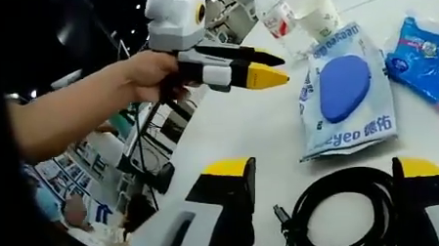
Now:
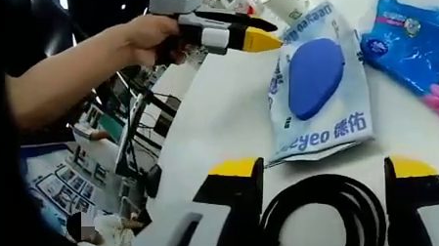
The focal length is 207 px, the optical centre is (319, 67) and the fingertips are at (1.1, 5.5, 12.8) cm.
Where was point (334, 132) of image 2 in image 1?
[364, 131]
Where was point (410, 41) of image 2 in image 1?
[427, 60]
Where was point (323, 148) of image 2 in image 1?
[355, 144]
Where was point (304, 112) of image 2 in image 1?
[336, 116]
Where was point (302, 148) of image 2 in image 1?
[337, 144]
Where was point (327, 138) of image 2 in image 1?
[358, 136]
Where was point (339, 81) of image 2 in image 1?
[367, 91]
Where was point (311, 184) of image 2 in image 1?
[341, 176]
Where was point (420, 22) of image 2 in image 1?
[436, 46]
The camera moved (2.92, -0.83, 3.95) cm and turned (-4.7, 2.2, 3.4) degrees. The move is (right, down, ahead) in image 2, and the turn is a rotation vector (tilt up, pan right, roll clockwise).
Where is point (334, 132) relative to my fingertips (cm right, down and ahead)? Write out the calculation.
Same point in image 1: (364, 131)
Lens distortion: too large to triangulate
Estimated depth ≈ 17.3 cm
Right of the camera ≈ 1.3 cm
Down from the camera ≈ 5.6 cm
From the fingertips = (right, down, depth) - fingertips = (1.3, 5.6, 17.3) - (1.1, 5.5, 12.8) = (0.2, 0.1, 4.5) cm
Between the fingers? no
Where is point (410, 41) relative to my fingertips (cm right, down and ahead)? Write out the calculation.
Same point in image 1: (427, 60)
Lens distortion: too large to triangulate
Estimated depth ≈ 17.5 cm
Right of the camera ≈ 8.2 cm
Down from the camera ≈ -2.4 cm
From the fingertips = (right, down, depth) - fingertips = (8.2, -2.4, 17.5) - (1.1, 5.5, 12.8) = (7.1, -7.9, 4.7) cm
Between the fingers? no
